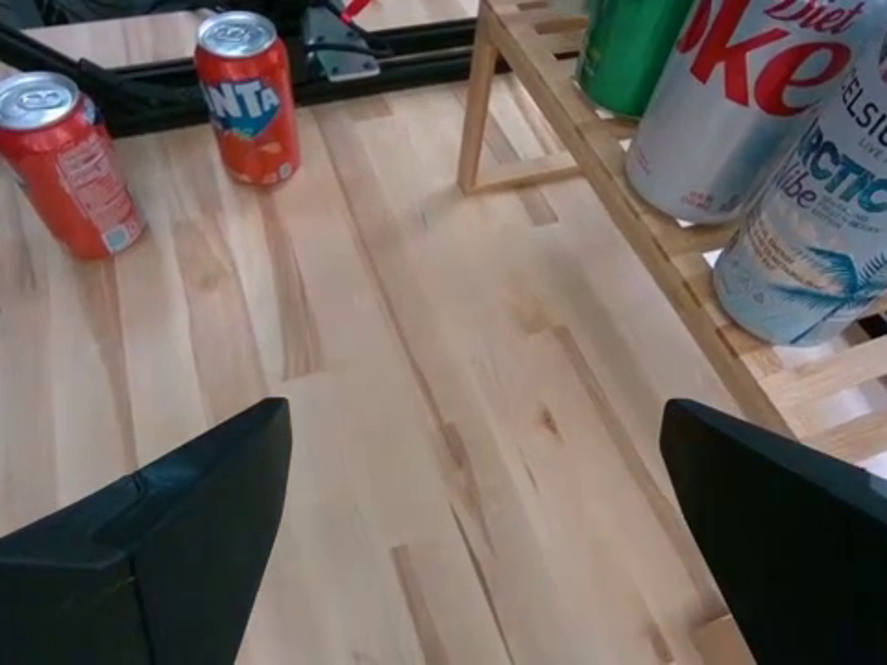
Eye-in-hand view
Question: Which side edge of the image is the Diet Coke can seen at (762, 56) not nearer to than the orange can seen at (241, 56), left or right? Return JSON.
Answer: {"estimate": "left"}

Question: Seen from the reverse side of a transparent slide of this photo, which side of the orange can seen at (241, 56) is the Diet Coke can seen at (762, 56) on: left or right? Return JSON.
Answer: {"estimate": "left"}

